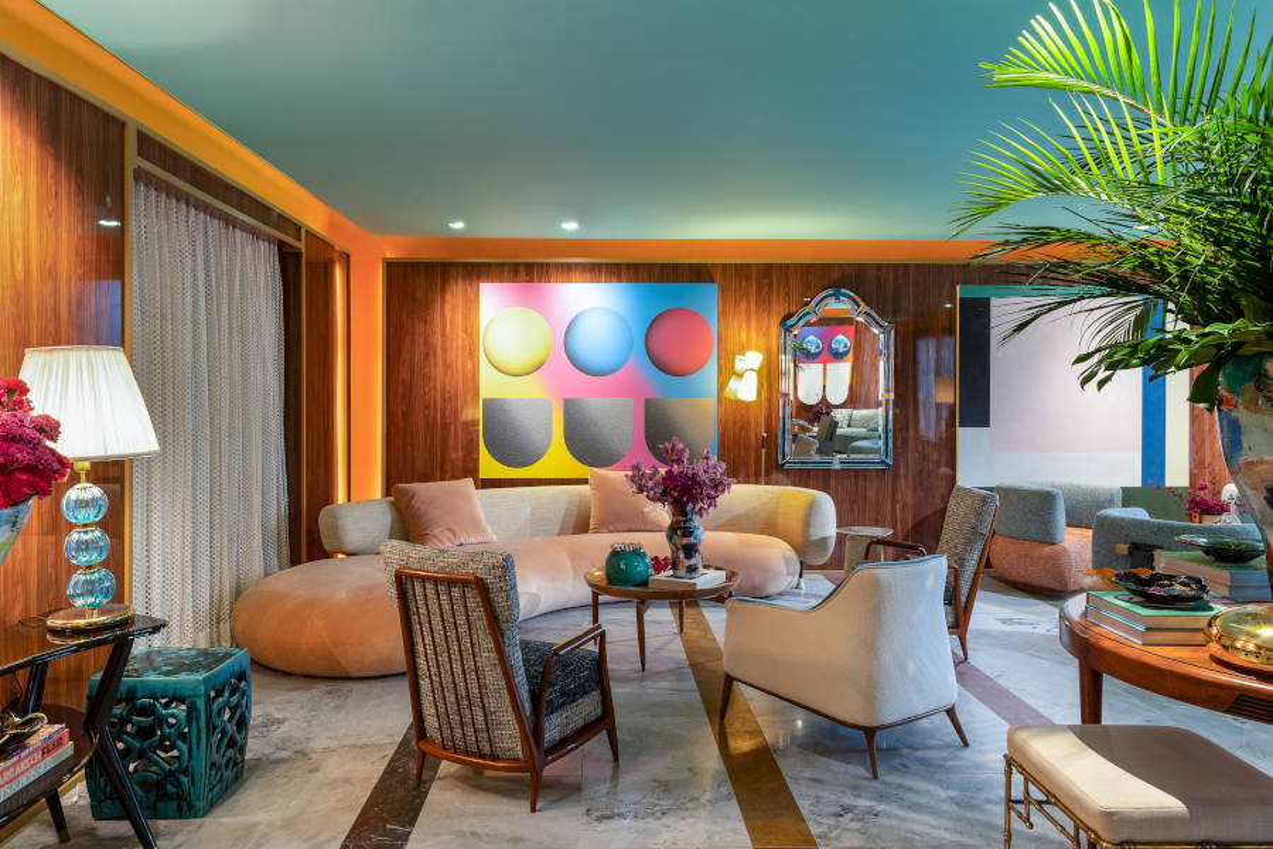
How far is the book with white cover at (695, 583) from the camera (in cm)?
365.8
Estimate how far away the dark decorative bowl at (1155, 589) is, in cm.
174.7
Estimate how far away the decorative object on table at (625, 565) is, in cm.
370.5
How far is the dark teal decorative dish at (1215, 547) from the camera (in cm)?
204.1
